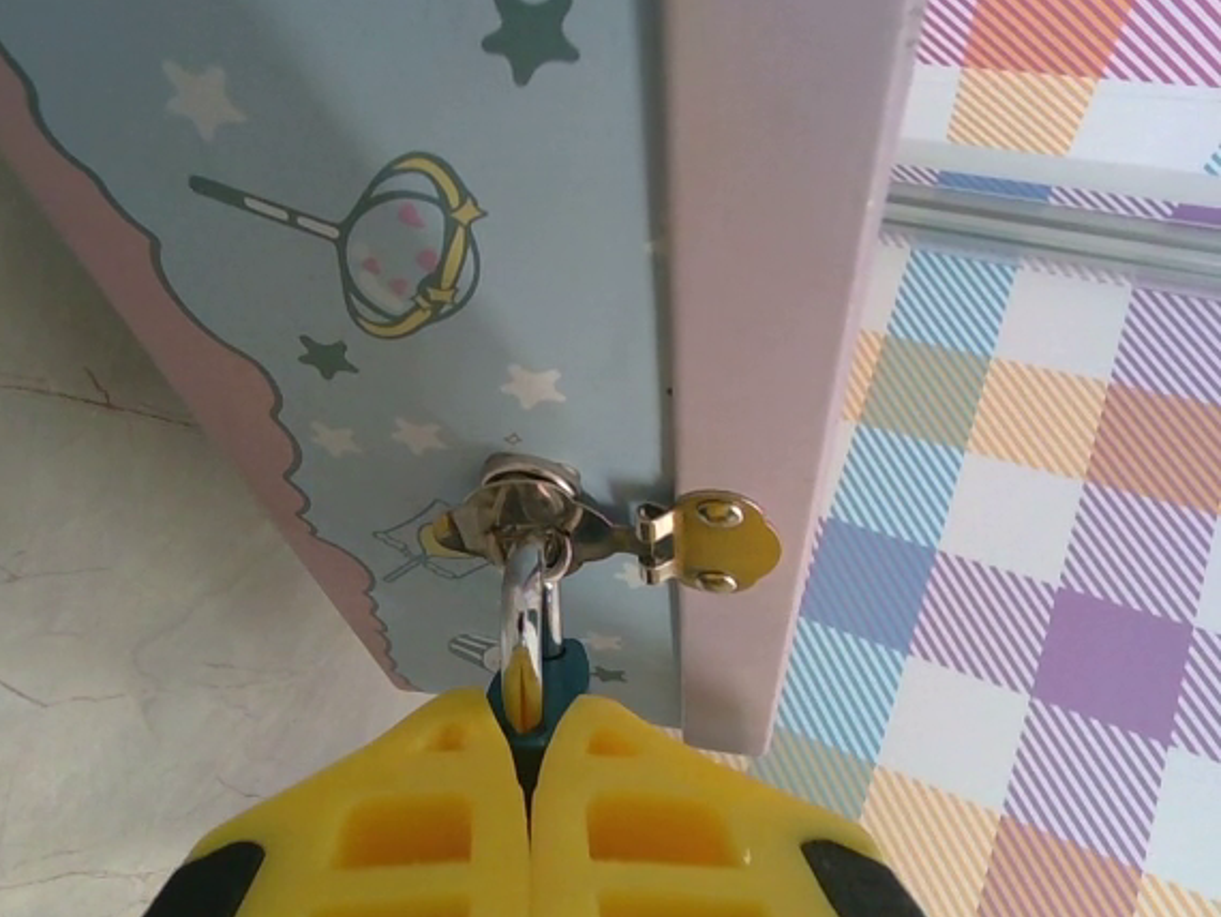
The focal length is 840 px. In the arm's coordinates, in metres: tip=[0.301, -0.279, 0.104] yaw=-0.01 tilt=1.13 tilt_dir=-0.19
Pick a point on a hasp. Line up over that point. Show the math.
Hasp: pixel (540, 504)
Spot straight below the gripper: (9, 532)
Error right in the picture ≈ 0.022 m
Error up in the picture ≈ 0.015 m
Picture right, in the arm's axes = (cos(yaw), sin(yaw)) = (cos(-0.01), sin(-0.01)) = (1.000, -0.010)
Picture up, in the arm's axes = (-sin(yaw), cos(yaw)) = (0.010, 1.000)
Move = error right × picture right + error up × picture up = 0.022 × (1.000, -0.010) + 0.015 × (0.010, 1.000) = (0.022, 0.015) m
Target = tip + move = (0.301, -0.279) + (0.022, 0.015) = (0.323, -0.264) m
Distance to move = √(0.022² + 0.015²) = 0.027 m
Lined up before the move (within 0.02 m)? 0.027 ≥ 0.02, so no
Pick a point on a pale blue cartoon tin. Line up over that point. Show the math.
Pale blue cartoon tin: pixel (472, 172)
Spot straight below the gripper: (9, 532)
Error right in the picture ≈ 0.015 m
Error up in the picture ≈ 0.058 m
Picture right, in the arm's axes = (cos(yaw), sin(yaw)) = (cos(-0.01), sin(-0.01)) = (1.000, -0.010)
Picture up, in the arm's axes = (-sin(yaw), cos(yaw)) = (0.010, 1.000)
Move = error right × picture right + error up × picture up = 0.015 × (1.000, -0.010) + 0.058 × (0.010, 1.000) = (0.016, 0.058) m
Target = tip + move = (0.301, -0.279) + (0.016, 0.058) = (0.317, -0.221) m
Distance to move = √(0.016² + 0.058²) = 0.060 m
Lined up before the move (within 0.02 m)? 0.060 ≥ 0.02, so no
